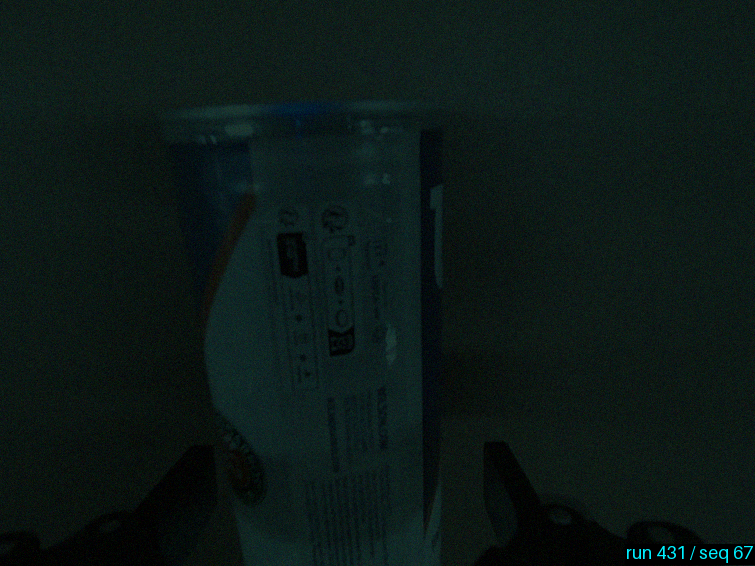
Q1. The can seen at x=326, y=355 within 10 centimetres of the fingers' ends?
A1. yes

